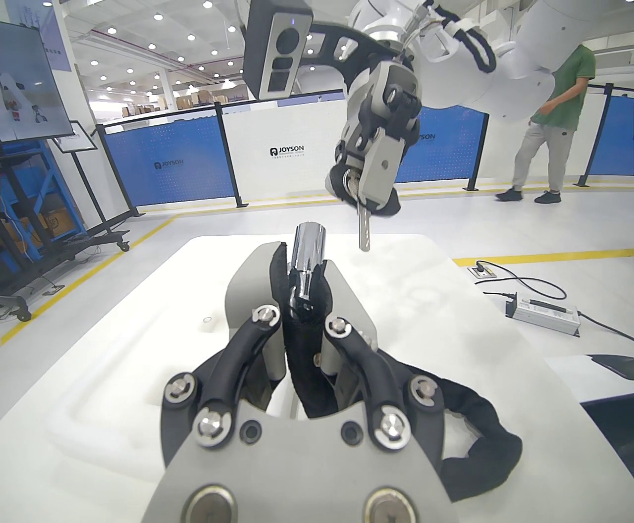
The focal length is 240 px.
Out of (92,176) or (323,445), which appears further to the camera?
(92,176)

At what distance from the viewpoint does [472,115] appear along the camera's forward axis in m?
2.501

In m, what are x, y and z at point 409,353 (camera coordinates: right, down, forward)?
(0.126, 0.104, 0.279)

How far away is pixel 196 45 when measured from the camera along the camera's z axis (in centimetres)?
440.0

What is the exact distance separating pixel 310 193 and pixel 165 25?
4.044 meters

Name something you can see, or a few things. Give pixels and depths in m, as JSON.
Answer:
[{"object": "key", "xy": [365, 230], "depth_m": 0.168}, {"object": "lock", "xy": [306, 247], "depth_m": 0.126}]

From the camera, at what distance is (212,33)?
4227mm

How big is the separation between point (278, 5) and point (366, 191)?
0.126m

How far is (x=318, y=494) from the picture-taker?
1.90 inches

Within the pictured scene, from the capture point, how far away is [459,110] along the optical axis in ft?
8.166

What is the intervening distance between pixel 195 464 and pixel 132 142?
3.843 m

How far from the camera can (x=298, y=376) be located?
10.8cm

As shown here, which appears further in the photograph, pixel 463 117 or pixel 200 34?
pixel 200 34

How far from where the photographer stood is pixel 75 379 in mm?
262

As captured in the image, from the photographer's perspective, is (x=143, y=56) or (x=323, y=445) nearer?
(x=323, y=445)

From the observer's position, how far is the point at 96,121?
2.823 m

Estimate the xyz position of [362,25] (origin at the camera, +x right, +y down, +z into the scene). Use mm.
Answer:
(65, -263, 243)

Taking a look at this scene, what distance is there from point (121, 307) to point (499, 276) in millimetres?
1786
